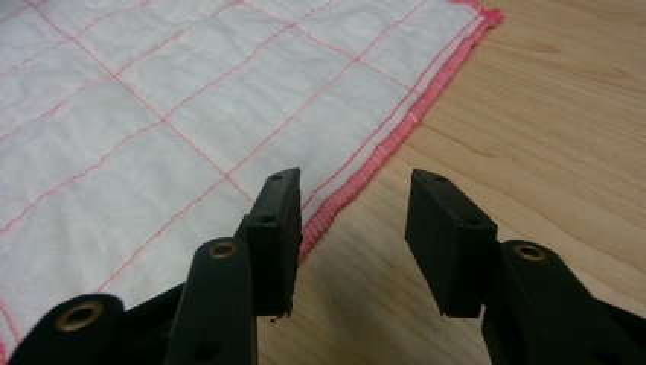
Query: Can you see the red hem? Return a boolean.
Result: True
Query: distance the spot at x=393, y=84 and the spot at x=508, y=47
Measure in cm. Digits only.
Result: 7.6
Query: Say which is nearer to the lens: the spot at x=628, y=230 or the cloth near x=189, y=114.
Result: spot at x=628, y=230
